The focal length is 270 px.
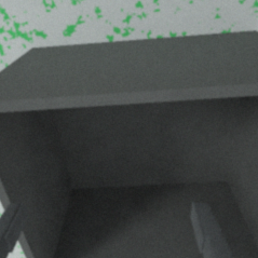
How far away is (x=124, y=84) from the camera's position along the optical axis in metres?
0.101

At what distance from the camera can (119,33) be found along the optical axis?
0.169m

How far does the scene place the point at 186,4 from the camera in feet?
0.527

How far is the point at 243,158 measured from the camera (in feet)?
0.603

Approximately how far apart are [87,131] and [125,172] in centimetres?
4.8

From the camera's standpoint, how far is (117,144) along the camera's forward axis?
20.5 centimetres

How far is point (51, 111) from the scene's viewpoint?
18.8cm

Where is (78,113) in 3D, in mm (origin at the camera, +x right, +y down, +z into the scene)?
(-37, -11, 193)

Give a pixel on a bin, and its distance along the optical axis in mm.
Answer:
(156, 155), 210 mm

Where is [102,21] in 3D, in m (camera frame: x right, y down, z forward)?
(-0.016, -0.066, 0.165)

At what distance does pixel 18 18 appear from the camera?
165mm

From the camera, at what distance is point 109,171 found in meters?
0.218
